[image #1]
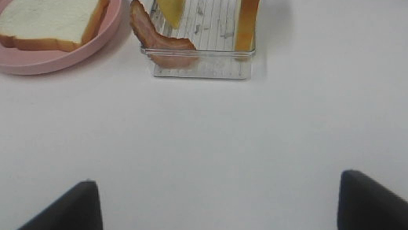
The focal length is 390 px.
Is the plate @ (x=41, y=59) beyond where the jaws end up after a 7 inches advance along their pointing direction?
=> yes
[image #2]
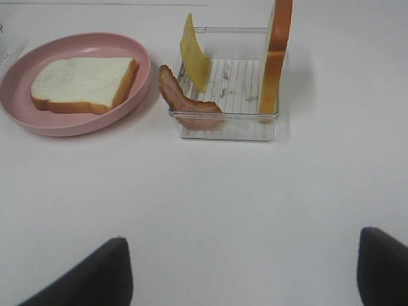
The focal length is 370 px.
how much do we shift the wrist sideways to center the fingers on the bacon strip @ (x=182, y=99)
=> Best guess: 2.4 inches to the left.
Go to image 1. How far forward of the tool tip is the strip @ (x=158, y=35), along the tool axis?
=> Around 13.9 inches to go.
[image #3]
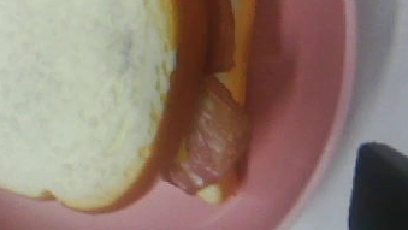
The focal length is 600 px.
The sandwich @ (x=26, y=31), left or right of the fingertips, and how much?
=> Maybe 1.4 inches to the left.
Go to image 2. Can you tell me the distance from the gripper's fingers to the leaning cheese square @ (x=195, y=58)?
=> roughly 17.6 inches
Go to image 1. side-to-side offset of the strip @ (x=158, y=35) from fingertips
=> 2.3 inches to the left, roughly.
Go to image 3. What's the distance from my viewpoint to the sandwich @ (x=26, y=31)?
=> Depth: 7.7 inches.
